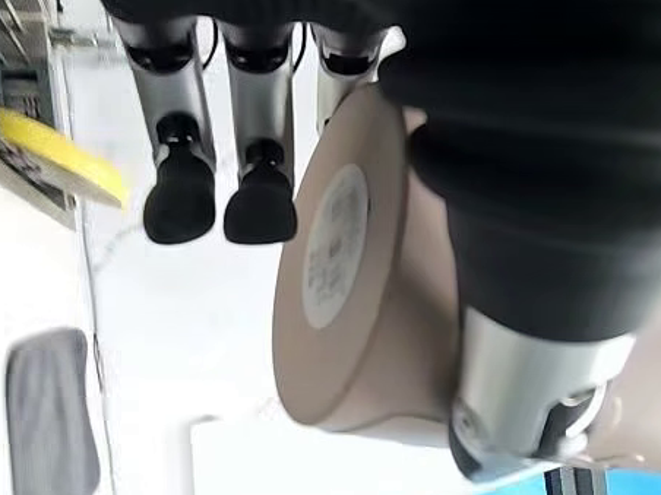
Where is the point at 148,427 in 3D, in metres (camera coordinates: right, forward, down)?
(-0.347, 0.854, 0.342)

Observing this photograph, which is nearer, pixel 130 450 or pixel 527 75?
pixel 527 75

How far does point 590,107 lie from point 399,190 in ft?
0.139

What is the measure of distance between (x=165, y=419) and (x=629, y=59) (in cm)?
95.7

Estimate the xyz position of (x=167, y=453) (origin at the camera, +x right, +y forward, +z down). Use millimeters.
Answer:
(-315, 860, 396)

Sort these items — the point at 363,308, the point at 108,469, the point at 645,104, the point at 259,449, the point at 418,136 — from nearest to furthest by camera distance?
1. the point at 645,104
2. the point at 418,136
3. the point at 363,308
4. the point at 108,469
5. the point at 259,449

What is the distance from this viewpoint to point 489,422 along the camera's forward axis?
3.39 inches

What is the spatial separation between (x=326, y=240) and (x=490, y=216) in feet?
0.210

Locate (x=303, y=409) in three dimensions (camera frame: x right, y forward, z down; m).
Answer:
(-0.007, 0.114, 0.042)

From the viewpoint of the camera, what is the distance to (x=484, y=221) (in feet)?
0.206

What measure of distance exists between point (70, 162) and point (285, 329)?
1.532ft

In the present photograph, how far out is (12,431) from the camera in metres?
0.379

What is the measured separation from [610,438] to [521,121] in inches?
3.77

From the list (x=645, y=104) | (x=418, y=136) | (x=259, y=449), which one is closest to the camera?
(x=645, y=104)

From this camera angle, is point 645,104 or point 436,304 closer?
point 645,104

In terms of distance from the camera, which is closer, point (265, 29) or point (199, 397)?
point (265, 29)

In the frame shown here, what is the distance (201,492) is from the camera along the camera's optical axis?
33.57 inches

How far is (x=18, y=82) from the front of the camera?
0.690 metres

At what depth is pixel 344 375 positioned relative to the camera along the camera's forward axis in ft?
0.320

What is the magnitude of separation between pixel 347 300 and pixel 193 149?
0.062 m

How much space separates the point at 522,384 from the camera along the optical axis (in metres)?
0.078

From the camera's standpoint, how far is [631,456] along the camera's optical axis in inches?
4.51

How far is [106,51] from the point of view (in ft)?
2.505
